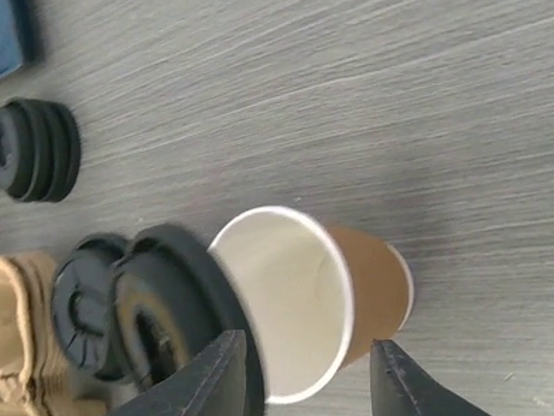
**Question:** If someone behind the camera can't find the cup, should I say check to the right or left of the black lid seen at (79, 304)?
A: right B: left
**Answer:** A

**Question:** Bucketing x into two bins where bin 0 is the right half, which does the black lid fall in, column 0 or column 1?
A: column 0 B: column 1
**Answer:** B

